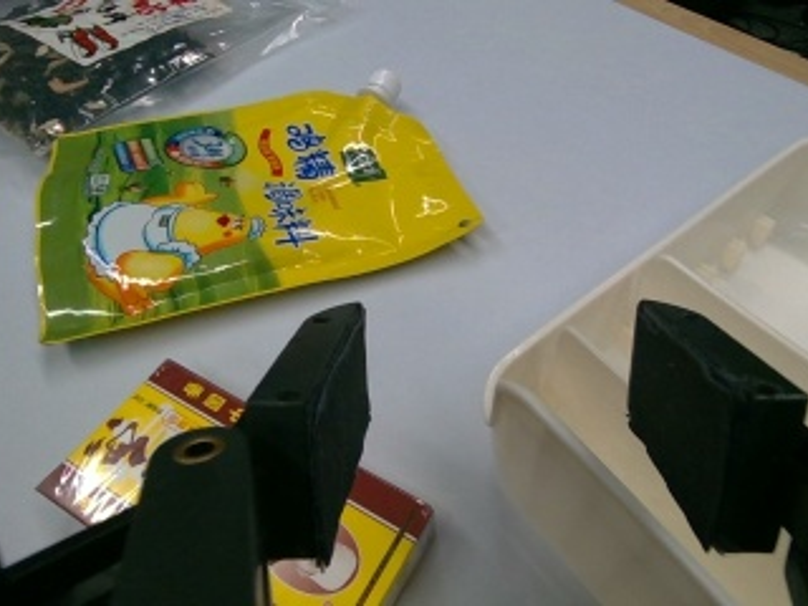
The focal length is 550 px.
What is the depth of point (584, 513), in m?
0.136
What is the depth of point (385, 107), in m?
0.328
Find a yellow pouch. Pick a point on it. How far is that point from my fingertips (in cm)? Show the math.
Where the fingertips would meet: pixel (497, 335), depth ~ 11.2 cm
Yellow pouch: pixel (248, 203), depth ~ 27.7 cm
Ahead = object depth - fingertip depth = 27.7 - 11.2 = 16.5 cm
Right of the fingertips ~ -11.2 cm
Down from the fingertips ~ -5.7 cm
Total distance = sqrt(ahead**2 + right**2 + down**2) = sqrt(16.5**2 + (-11.2)**2 + (-5.7)**2) = 20.7 cm
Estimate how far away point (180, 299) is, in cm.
24.4
